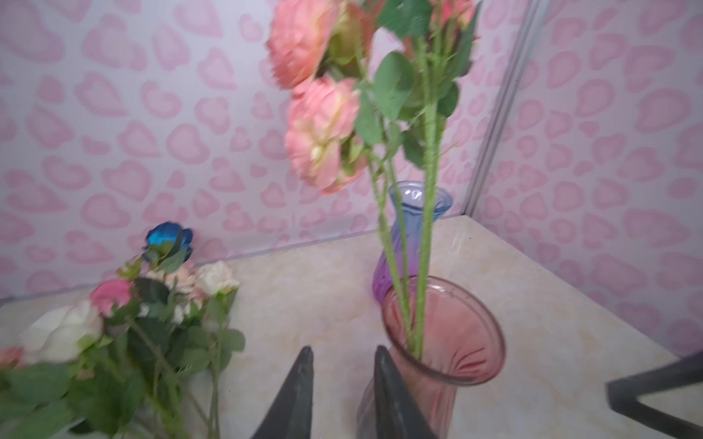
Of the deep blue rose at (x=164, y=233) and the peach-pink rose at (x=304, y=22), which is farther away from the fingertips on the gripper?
the deep blue rose

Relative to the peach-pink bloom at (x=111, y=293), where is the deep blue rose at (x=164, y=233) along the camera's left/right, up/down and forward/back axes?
right: 23 mm, then up: 72 mm, then forward: 70 mm

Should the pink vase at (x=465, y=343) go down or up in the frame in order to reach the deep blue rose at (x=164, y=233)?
up

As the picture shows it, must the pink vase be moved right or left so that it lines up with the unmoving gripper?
left

